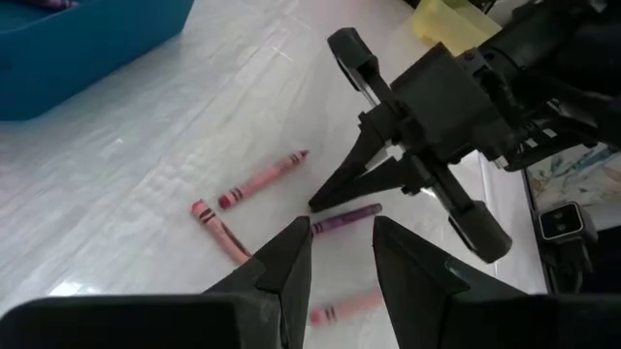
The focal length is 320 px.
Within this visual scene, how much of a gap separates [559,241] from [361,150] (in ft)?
1.039

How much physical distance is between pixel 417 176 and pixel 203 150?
148mm

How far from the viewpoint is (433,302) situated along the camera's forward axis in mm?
63

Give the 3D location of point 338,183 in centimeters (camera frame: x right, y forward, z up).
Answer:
(1.8, 22.3, -0.3)

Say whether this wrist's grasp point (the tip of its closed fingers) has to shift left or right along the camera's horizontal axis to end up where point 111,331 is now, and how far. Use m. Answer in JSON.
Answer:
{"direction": "left", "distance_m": 0.034}

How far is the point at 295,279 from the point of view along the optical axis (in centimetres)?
7.3

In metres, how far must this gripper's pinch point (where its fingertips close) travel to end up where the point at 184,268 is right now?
0.111

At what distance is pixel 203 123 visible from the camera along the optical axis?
0.777 feet

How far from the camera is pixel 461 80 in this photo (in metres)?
0.172

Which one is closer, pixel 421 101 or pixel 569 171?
pixel 421 101

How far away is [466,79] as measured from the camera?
17.0cm

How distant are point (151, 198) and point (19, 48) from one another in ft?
0.302

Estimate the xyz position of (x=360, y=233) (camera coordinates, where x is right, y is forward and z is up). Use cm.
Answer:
(3.8, 25.5, -4.4)

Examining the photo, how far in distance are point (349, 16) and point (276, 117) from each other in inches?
11.21

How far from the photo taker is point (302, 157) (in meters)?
0.259

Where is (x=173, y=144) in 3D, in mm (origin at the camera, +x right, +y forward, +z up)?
(-96, 215, 23)

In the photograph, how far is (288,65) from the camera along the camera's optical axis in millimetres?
329

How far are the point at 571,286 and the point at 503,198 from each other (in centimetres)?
12.0

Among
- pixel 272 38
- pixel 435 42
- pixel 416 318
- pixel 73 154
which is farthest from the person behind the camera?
pixel 435 42

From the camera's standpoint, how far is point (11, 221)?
14.9 cm

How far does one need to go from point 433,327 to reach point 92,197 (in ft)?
0.601

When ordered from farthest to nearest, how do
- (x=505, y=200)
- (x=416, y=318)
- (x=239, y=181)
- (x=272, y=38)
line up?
(x=505, y=200) > (x=272, y=38) > (x=239, y=181) > (x=416, y=318)

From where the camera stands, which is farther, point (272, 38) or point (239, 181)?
point (272, 38)

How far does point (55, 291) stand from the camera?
0.143 m

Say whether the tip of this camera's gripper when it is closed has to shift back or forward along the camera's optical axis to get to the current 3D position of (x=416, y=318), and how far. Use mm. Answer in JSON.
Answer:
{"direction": "back", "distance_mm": 38}

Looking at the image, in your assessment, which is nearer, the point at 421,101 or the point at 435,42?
the point at 421,101

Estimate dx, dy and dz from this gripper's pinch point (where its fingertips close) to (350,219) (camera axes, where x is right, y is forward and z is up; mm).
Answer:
(20, 141, -13)
